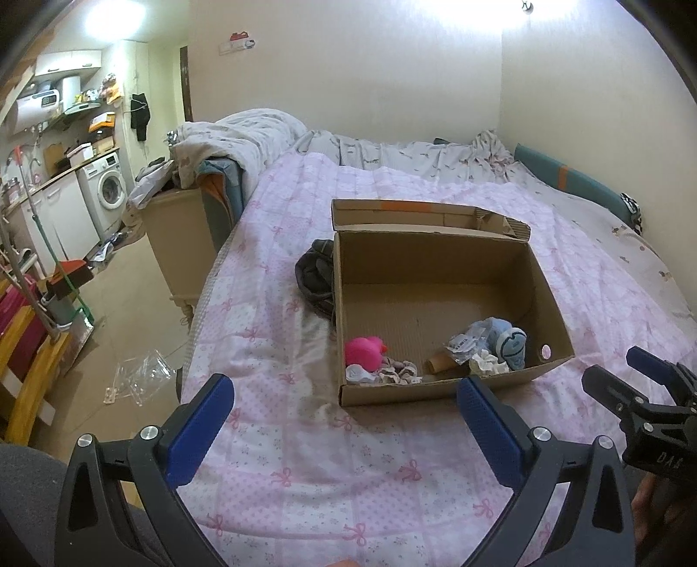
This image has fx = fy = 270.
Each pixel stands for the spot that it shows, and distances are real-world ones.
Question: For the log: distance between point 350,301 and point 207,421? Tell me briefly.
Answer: About 31.0 centimetres.

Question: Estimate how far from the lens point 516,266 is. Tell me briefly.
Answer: I'd say 35.6 centimetres.

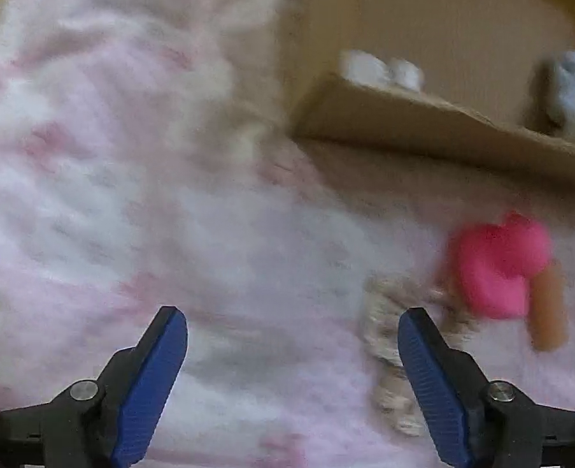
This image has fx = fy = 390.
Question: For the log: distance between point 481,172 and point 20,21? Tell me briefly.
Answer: About 31.5 centimetres.

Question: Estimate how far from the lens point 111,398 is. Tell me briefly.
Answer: I'd say 7.3 centimetres.

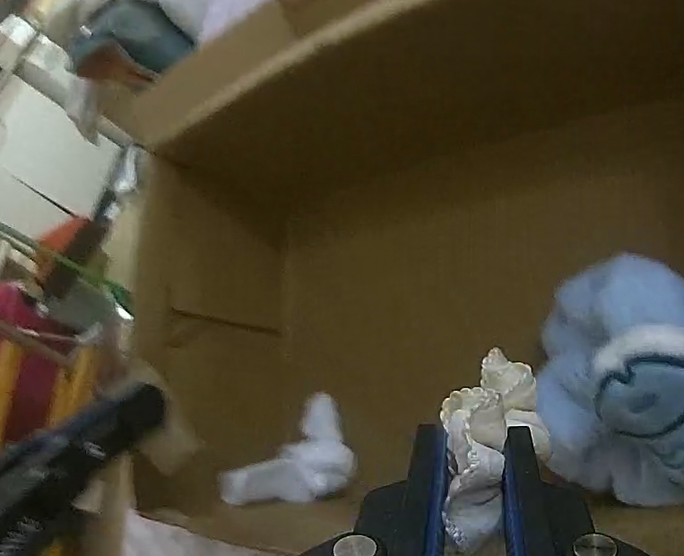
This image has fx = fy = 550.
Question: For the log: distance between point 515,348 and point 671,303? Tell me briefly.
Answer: About 9.0 centimetres.

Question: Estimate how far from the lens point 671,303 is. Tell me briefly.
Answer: I'd say 15.0 centimetres.

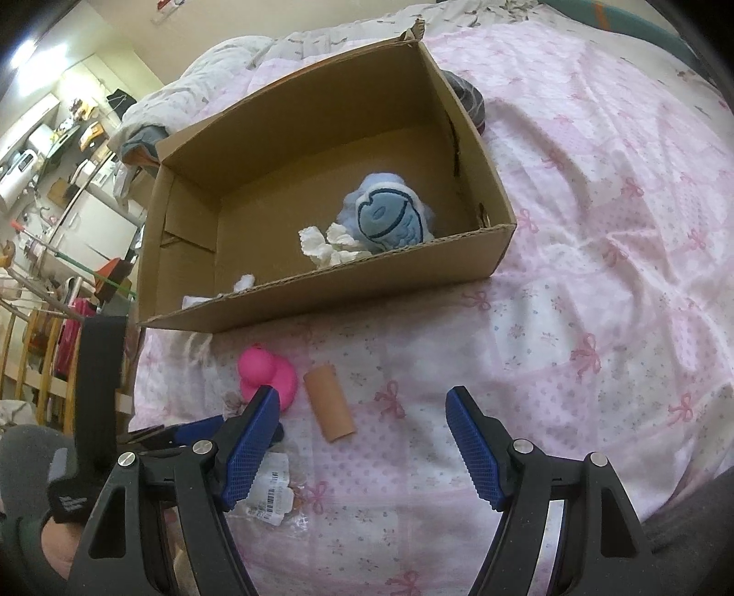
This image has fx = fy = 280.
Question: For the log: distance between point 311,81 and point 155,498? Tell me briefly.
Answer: About 28.2 centimetres.

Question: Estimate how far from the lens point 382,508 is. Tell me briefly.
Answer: I'd say 14.6 centimetres.

